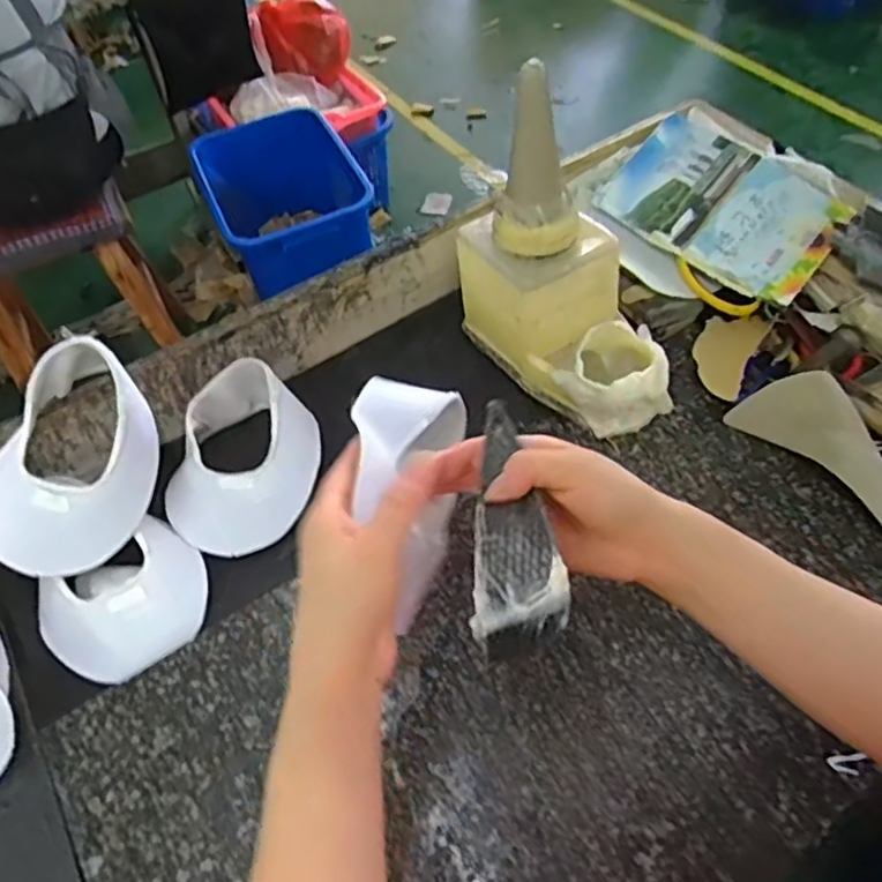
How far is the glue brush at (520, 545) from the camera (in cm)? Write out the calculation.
Opposite edges: (500, 400), (490, 660)
Actual size across the line of sight ≈ 14.2 cm
Size in the image = √((500 − 490)² + (660 − 400)²) = 260 px
Focal length ≈ 700 px
Distance = focal length × actual size ÷ size in the image = 700 × 14.2 ÷ 260 = 38.2 cm
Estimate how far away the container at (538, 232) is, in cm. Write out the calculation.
Opposite edges: (523, 63), (670, 411)
Actual size across the line of sight ≈ 31.0 cm
Size in the image = √((670 − 523)² + (411 − 63)²) = 378 px
Distance = focal length × actual size ÷ size in the image = 700 × 31.0 ÷ 378 = 57.4 cm
